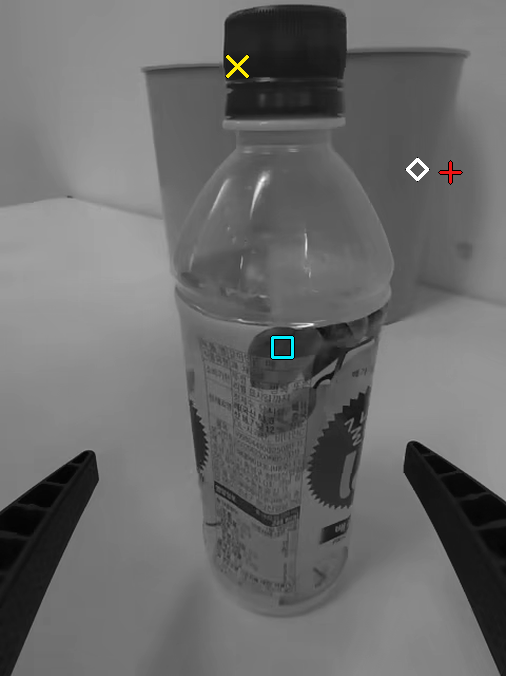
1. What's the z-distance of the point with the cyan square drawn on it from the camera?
roughly 11.0 cm
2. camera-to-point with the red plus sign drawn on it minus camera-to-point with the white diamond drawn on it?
roughly 9.2 cm
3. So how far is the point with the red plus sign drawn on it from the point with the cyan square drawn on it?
roughly 41.0 cm
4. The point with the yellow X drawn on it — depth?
roughly 9.8 cm
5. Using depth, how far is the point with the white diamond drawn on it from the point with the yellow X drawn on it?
roughly 28.1 cm
